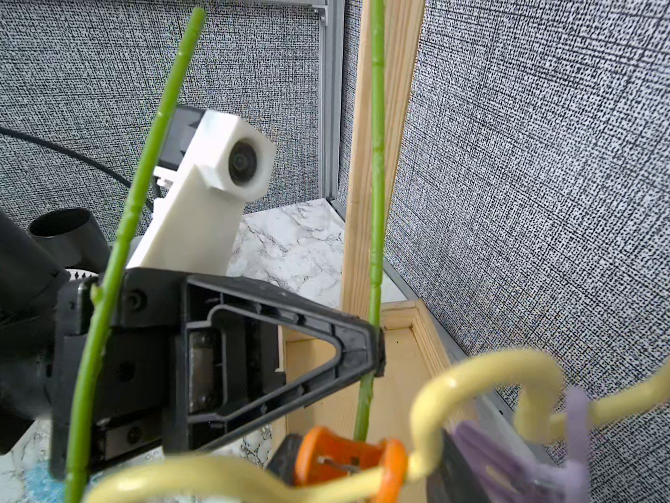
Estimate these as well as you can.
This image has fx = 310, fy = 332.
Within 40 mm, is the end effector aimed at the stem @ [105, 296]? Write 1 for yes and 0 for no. 0
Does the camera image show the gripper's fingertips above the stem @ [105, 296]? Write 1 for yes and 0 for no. 0.
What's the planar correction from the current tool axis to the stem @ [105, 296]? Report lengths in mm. It's 85 mm left and 37 mm up in the gripper's frame.
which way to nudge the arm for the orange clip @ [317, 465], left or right I'm going with left.
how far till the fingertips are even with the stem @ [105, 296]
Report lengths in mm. Something like 25 mm.
